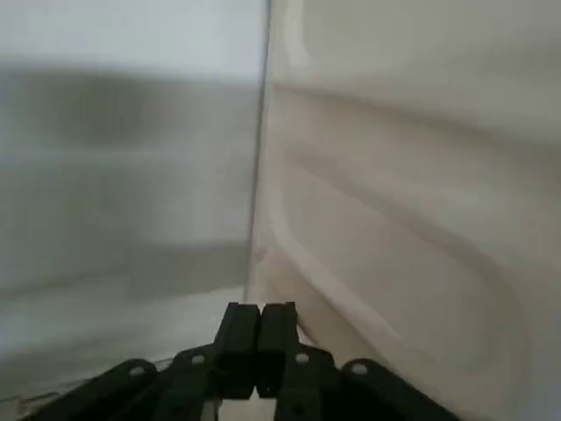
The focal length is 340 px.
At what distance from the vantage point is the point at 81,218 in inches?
5.96

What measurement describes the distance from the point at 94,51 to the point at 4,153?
0.170 ft

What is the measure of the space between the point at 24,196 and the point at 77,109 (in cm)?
4.2

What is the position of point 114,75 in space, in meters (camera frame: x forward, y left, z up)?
(0.135, 0.068, 0.056)

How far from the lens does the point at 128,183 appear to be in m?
0.154

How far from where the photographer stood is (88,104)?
13.5 cm

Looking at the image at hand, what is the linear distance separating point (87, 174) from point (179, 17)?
0.076 metres

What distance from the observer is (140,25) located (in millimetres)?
132

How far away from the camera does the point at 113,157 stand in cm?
14.7

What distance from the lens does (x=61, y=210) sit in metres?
0.146

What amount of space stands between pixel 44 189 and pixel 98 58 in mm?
58

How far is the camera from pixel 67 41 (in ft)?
0.409

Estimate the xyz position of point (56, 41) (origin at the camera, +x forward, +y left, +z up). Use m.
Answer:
(0.123, 0.083, 0.063)

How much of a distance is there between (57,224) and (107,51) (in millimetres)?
77

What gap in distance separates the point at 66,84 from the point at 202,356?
0.114 meters

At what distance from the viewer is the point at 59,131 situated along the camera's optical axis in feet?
0.441

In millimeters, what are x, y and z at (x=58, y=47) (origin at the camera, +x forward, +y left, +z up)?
(124, 83, 61)

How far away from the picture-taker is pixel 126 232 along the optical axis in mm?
163
